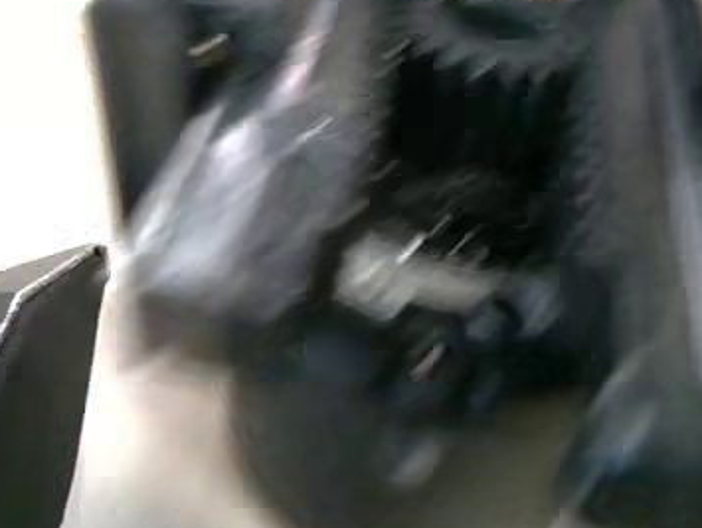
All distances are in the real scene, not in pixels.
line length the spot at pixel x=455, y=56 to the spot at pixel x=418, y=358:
2.7 cm
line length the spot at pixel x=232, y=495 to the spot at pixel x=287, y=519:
0.8 cm
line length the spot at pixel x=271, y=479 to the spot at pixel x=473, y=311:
4.6 cm
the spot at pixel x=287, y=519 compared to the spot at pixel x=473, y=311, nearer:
The spot at pixel x=473, y=311
